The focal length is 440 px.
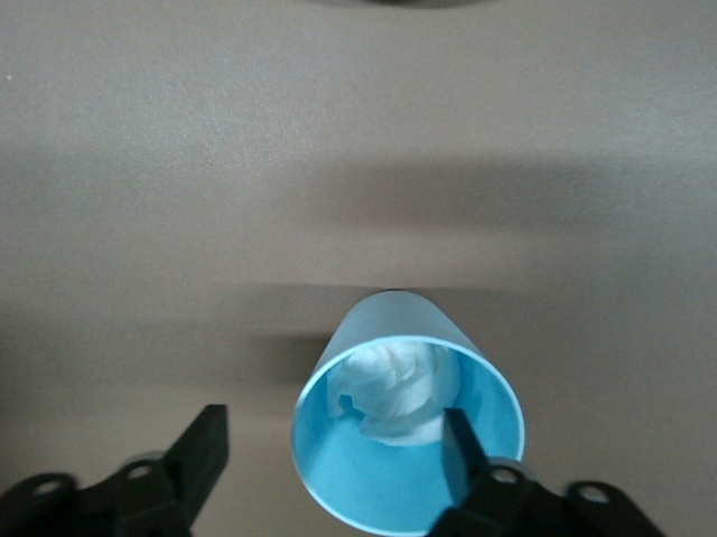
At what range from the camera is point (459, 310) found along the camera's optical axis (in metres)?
0.217

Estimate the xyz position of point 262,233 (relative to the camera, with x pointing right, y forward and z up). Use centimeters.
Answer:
(-4.8, 20.9, 1.9)

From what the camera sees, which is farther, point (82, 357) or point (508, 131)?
point (82, 357)

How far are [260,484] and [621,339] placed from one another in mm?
211

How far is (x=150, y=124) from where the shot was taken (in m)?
0.197

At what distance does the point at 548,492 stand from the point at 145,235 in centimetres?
19.8

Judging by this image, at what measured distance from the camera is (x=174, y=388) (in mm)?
232

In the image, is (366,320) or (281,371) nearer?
(366,320)

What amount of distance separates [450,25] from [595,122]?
0.254 ft

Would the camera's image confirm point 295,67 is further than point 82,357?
No

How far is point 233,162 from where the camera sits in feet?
0.659

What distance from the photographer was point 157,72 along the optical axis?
191 millimetres

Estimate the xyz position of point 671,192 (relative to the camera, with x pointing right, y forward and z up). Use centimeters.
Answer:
(14.4, 20.0, 3.7)

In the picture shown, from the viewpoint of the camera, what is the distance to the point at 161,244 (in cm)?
21.1

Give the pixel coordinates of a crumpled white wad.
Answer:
(392, 392)

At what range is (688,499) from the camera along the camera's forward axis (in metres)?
0.243

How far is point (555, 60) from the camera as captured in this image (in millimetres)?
187

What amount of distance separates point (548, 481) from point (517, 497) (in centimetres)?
16.9
